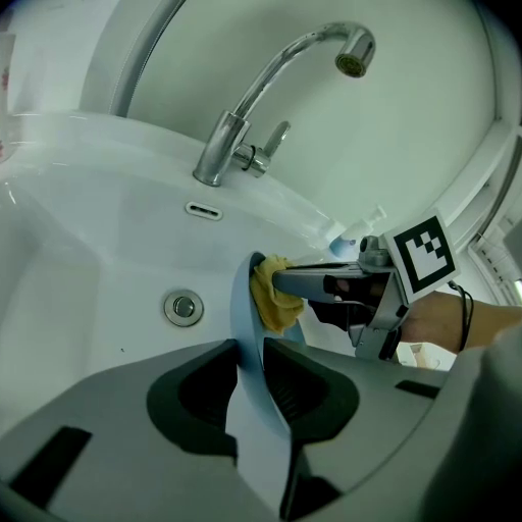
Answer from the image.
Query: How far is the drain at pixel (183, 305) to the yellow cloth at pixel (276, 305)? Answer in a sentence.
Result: That's roughly 14.7 centimetres.
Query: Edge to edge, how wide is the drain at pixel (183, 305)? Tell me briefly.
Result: roughly 6.2 centimetres
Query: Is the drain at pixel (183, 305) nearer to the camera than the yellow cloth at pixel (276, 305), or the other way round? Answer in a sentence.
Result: The yellow cloth is closer.
